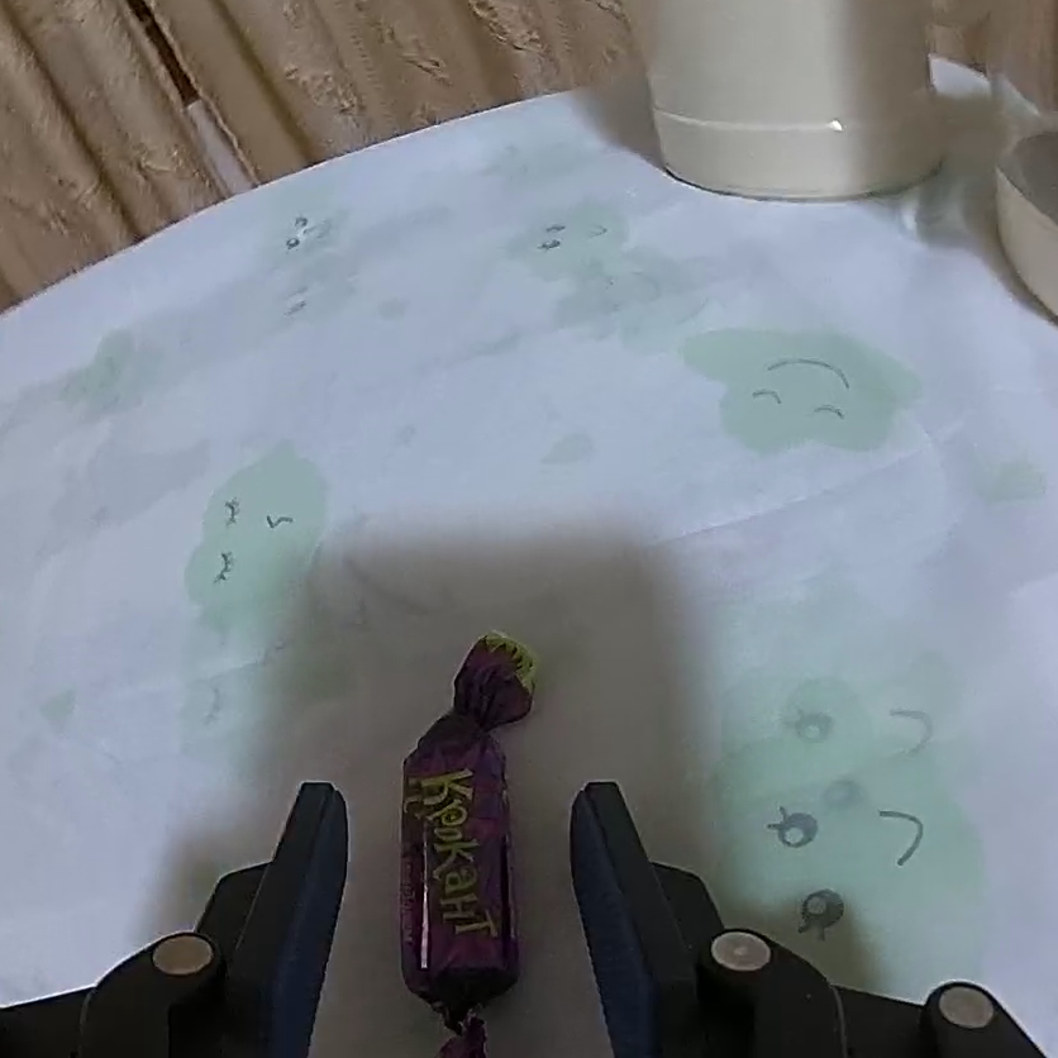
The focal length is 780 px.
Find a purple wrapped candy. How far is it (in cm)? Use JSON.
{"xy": [458, 849], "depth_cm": 12.0}
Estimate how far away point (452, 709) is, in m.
0.15
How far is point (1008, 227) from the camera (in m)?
0.17
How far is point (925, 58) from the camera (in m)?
0.20
